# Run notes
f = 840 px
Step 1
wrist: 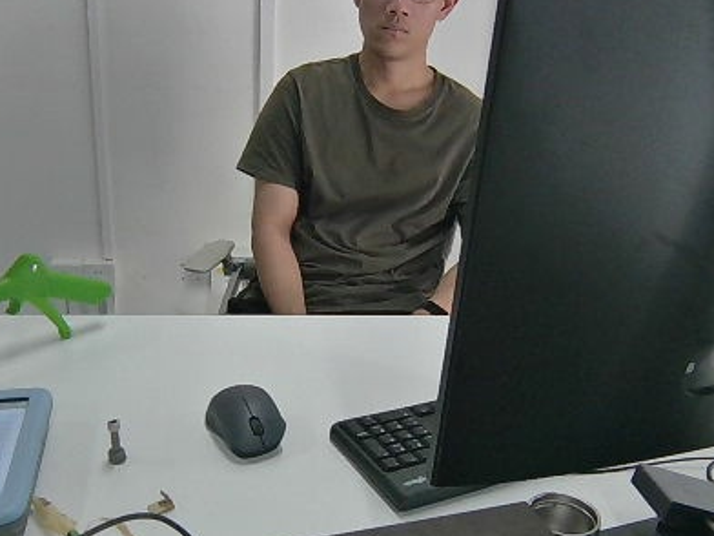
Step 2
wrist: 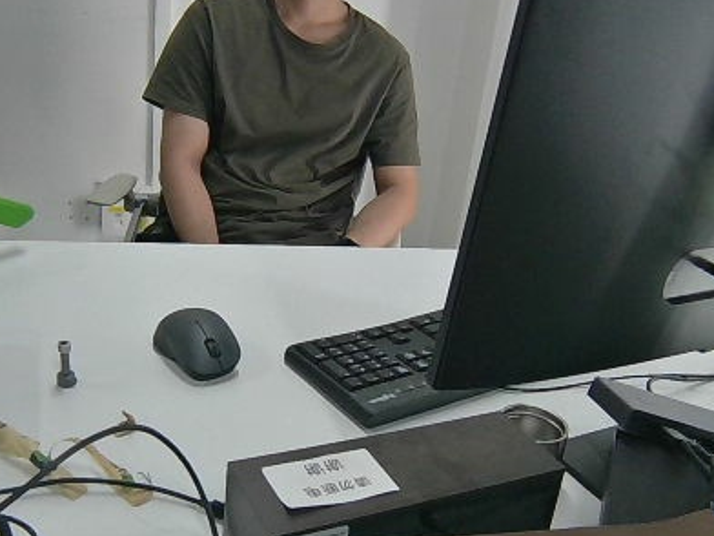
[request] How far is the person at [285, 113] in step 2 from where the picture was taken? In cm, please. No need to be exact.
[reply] 156
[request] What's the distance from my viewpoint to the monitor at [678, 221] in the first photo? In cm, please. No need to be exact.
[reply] 50
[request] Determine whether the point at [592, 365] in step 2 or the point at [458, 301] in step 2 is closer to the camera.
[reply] point at [458, 301] in step 2
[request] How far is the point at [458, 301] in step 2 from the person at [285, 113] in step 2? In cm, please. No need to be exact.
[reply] 111
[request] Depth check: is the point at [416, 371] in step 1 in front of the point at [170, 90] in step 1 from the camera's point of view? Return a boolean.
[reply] True
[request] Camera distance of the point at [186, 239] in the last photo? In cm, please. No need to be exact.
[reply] 148
